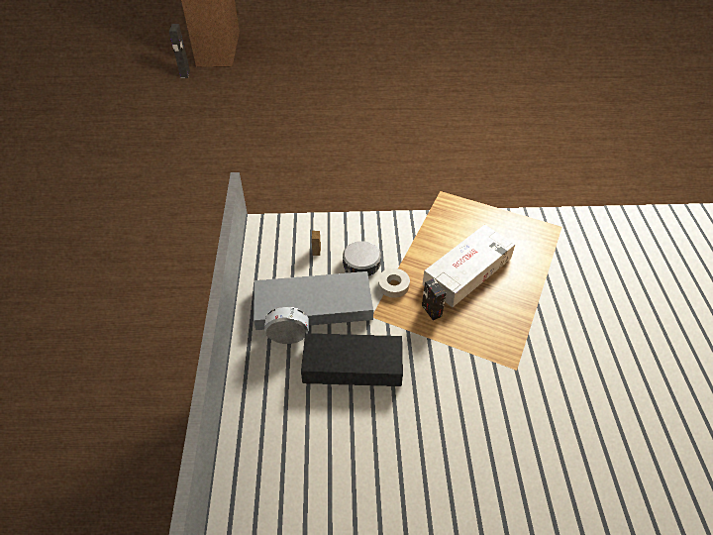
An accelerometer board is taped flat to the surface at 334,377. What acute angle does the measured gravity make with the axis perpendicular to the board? 90°
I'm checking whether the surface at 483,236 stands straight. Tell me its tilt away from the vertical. 90°
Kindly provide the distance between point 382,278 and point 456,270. 157 millimetres
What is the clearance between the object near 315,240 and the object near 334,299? 87 millimetres
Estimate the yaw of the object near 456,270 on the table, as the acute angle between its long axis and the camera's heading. 47°
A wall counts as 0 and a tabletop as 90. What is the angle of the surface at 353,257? 89°
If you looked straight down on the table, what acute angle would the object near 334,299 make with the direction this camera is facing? 84°
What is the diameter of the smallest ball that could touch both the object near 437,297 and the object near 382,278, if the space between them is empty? 46 millimetres
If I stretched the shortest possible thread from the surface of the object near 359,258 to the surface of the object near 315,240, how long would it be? 55 millimetres
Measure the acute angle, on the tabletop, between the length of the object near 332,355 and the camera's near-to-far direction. 88°
